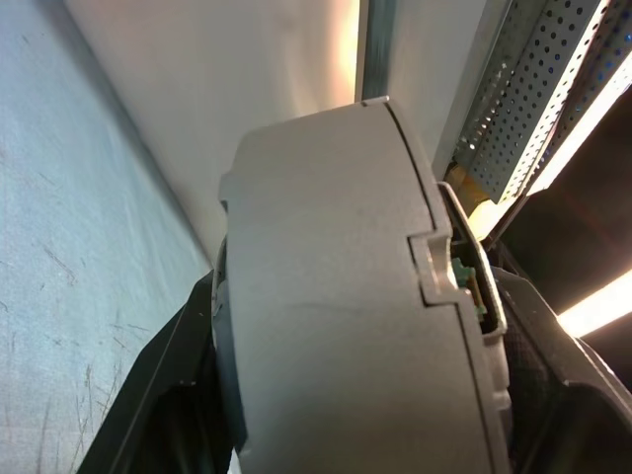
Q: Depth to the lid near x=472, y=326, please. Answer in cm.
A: 6.0 centimeters or so.
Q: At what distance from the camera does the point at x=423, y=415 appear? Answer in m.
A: Its depth is about 0.059 meters.
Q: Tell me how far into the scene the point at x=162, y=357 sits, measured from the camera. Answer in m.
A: Its depth is about 0.066 meters.
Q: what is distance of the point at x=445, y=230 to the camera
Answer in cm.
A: Maybe 6.3 centimeters.
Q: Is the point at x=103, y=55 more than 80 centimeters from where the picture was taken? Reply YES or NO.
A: NO
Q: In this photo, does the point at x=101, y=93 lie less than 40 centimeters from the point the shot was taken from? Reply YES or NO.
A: NO
